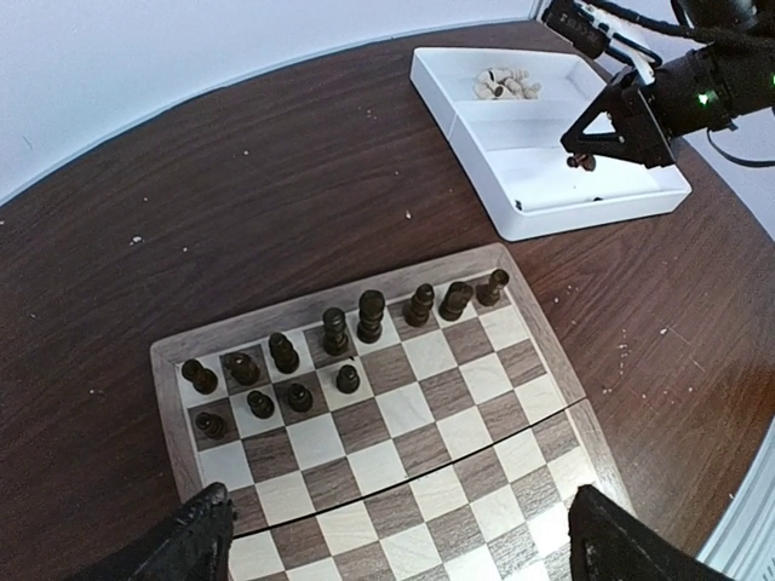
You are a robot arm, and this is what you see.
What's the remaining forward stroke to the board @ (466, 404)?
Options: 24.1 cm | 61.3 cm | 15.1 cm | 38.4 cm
15.1 cm
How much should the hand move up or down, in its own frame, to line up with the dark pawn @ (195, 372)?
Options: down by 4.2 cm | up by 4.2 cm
down by 4.2 cm
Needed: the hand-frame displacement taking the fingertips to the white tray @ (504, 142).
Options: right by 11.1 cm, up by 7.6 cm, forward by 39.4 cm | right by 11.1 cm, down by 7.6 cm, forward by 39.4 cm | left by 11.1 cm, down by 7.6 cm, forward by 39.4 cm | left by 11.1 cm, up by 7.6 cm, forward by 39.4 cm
right by 11.1 cm, up by 7.6 cm, forward by 39.4 cm
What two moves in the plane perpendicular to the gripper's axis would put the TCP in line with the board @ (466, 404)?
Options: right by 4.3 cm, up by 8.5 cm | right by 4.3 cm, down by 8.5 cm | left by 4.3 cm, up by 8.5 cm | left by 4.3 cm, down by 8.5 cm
right by 4.3 cm, down by 8.5 cm
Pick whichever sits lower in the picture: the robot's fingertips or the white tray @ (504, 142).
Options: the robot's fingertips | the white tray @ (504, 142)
the robot's fingertips
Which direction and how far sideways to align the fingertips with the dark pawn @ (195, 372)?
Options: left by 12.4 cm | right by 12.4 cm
left by 12.4 cm
